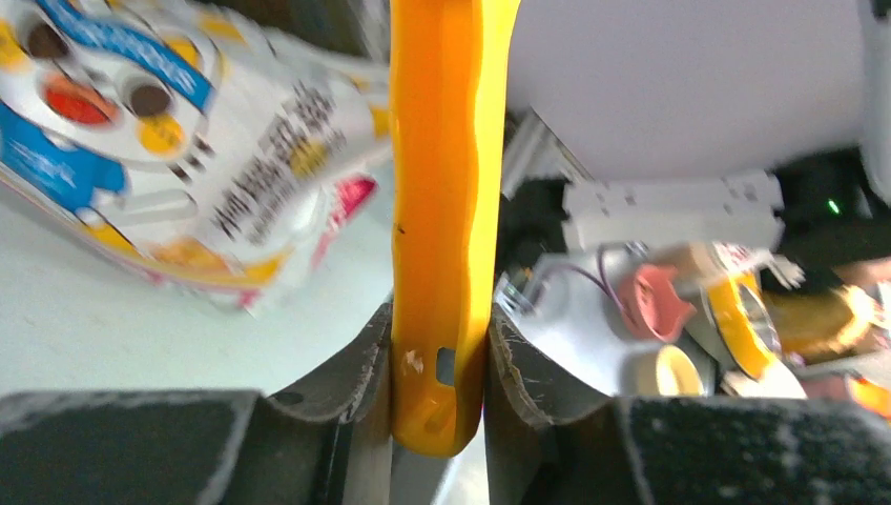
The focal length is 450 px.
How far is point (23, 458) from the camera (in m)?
0.031
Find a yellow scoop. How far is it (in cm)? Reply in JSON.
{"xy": [450, 32], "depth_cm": 9.1}
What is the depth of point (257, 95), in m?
0.259
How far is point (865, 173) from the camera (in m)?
0.363
